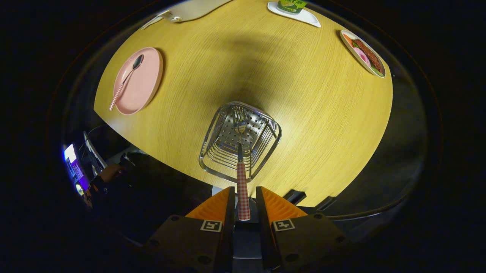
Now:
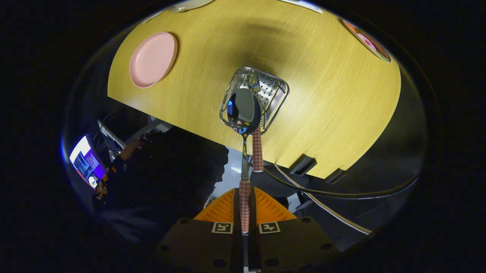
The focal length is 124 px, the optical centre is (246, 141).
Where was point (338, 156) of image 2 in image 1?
[328, 185]
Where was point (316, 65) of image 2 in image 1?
[308, 95]
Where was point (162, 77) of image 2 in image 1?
[146, 104]
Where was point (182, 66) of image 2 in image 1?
[164, 93]
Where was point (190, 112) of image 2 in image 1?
[169, 146]
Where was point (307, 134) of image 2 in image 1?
[296, 170]
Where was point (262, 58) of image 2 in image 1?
[250, 89]
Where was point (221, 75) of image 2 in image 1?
[204, 106]
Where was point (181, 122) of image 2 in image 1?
[161, 156]
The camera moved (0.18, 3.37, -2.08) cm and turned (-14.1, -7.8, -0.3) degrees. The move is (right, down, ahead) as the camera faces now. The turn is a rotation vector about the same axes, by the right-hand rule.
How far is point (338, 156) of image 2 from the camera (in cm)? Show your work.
Same point in image 1: (328, 185)
Lens distortion: too large to triangulate
Estimated depth ≈ 30.7 cm
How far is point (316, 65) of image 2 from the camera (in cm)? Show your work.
Same point in image 1: (308, 95)
Lens distortion: too large to triangulate
Estimated depth ≈ 17.1 cm
